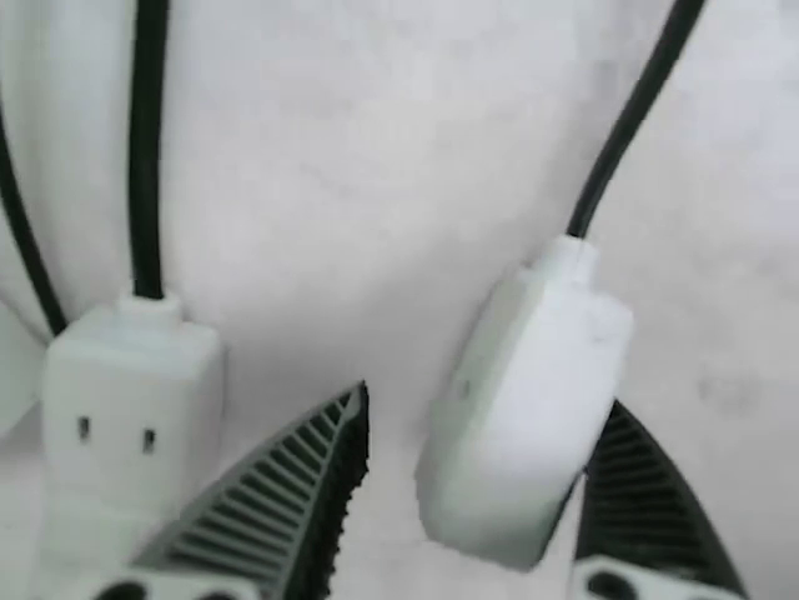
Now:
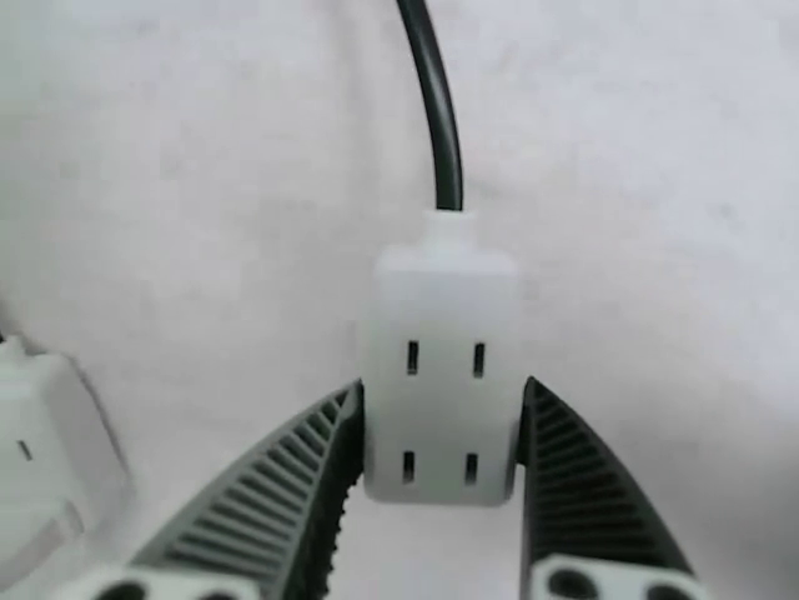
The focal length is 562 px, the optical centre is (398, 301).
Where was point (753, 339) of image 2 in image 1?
out of view
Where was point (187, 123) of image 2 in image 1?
[483, 105]
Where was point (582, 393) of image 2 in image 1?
[747, 524]
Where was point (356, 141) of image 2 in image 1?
[665, 190]
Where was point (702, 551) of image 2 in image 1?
out of view
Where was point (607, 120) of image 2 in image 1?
out of view
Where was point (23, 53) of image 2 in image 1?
out of view
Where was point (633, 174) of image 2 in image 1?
out of view
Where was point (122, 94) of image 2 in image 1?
[421, 43]
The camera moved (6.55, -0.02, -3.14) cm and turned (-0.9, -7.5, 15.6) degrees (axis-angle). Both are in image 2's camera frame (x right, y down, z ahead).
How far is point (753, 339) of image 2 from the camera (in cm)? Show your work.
Match in image 1: out of view, so can't triangulate
Depth by eye ≈ 15.4 cm
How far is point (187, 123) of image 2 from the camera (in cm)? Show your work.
Match in image 1: (483, 105)
Lens distortion: small
With the camera's turn undone = (483, 105) rotated by (0.9, 7.5, -15.6) degrees = (500, 64)
Disparity in x = 500 − 187 = 313 px
Pixels from centre = 500 − 398 = 102 px
Depth = (focal length × move right − pixels from centre × move ahead) ÷ disparity = (562 × 6.55 − 102 × (-3.14)) ÷ 313 = (3681.1 − (-320.28)) ÷ 313 = 4001.38 ÷ 313 = 12.8 cm
